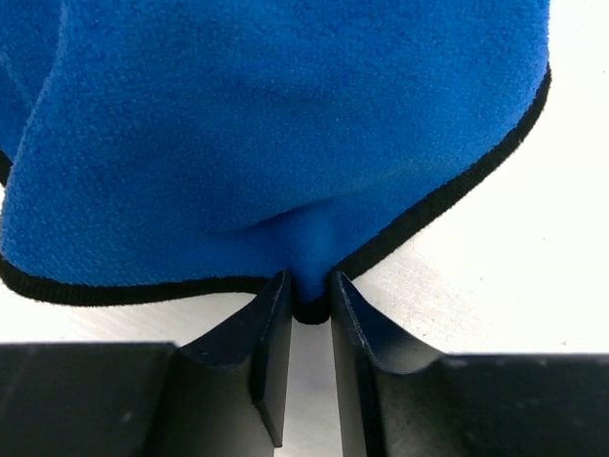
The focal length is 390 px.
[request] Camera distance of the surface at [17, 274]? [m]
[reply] 0.104 m.
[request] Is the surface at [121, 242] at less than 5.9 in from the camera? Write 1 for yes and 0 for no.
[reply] 1
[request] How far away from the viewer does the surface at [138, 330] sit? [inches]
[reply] 6.2 in.
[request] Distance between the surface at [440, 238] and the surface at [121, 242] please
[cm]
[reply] 11.1 cm.
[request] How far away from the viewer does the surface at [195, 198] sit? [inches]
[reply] 4.4 in.
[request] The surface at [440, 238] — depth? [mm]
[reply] 147 mm.
